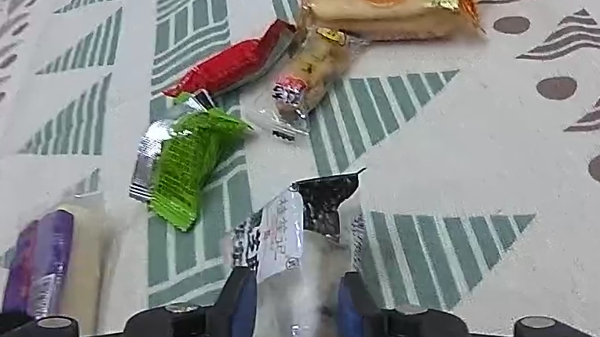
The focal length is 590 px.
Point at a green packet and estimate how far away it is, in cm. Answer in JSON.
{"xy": [180, 153], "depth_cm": 25.0}
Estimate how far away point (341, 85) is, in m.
0.271
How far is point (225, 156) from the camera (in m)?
0.267
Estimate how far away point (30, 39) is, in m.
0.440
